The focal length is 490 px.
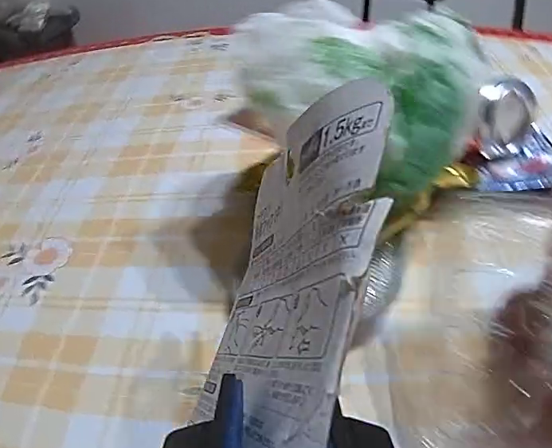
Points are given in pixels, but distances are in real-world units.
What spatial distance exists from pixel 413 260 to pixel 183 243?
144mm

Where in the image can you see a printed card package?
[282, 332]

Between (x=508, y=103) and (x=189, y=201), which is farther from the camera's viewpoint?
(x=189, y=201)

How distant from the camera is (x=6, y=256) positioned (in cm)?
31.7

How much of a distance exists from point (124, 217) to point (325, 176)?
0.25 metres

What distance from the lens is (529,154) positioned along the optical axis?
0.33 metres

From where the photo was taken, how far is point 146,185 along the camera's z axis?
1.209 feet

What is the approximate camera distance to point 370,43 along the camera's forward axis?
226 millimetres

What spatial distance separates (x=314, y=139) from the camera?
0.13 metres

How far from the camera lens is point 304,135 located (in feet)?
0.46

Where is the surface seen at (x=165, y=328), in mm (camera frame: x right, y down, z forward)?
(-60, 56, 258)

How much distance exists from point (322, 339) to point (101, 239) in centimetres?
26.0

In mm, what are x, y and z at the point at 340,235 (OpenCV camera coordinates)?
(14, 2, 106)

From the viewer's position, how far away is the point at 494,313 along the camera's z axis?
249 millimetres

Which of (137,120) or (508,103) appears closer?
(508,103)

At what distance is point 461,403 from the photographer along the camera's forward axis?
20.8 cm

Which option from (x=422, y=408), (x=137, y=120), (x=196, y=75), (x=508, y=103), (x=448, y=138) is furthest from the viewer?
(x=196, y=75)

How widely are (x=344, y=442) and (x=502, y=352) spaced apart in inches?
7.03
